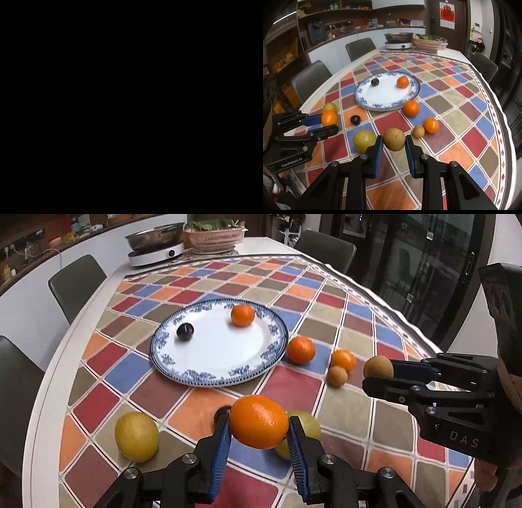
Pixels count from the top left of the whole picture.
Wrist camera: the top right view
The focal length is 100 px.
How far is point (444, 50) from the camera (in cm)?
72.8
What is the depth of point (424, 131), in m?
0.192
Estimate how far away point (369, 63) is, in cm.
52.4
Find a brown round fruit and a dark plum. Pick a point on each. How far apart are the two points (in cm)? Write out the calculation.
Brown round fruit: pixel (394, 141), depth ≈ 10.6 cm
Dark plum: pixel (355, 120), depth ≈ 22.4 cm
Difference in the image plane ≈ 9.2 cm
Depth difference = 22.4 − 10.6 = 11.8 cm
Distance = √(difference in the image plane² + depth difference²) = √(9.2² + 11.8²) = 15.0 cm
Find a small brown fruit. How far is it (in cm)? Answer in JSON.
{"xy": [418, 131], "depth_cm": 19.1}
